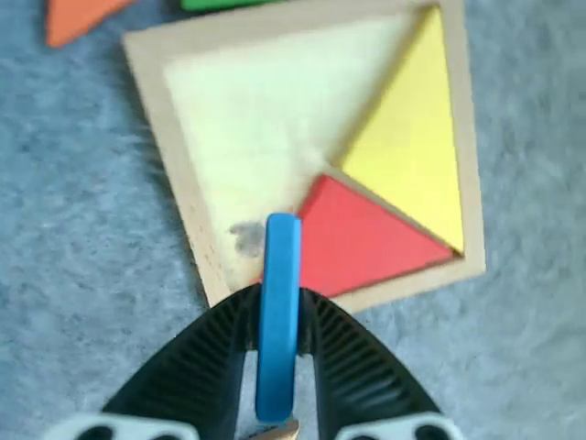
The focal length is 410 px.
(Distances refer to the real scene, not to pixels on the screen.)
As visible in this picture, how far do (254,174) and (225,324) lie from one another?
7.4 cm

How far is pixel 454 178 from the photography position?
177 millimetres

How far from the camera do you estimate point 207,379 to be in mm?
87

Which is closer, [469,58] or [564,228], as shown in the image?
[469,58]

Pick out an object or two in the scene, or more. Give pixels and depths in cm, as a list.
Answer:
- yellow triangle (412, 156): 16.9 cm
- tray (151, 82): 14.1 cm
- red triangle (366, 242): 17.5 cm

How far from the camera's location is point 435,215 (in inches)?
7.07

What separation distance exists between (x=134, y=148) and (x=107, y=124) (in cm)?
1.1

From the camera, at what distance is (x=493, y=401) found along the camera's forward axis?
23.1cm

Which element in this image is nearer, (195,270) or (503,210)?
(195,270)

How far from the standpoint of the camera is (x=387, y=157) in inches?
6.56

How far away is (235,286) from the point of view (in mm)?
167

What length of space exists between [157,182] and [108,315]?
0.056 meters

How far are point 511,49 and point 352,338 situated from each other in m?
0.148

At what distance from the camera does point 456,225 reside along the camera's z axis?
0.184m

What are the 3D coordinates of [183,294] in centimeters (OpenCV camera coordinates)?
(-4.8, 3.0, 16.8)

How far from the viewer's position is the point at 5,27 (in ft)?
0.429

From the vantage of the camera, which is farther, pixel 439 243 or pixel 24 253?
pixel 439 243

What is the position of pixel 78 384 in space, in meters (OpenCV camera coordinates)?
(-0.091, 0.067, 0.168)
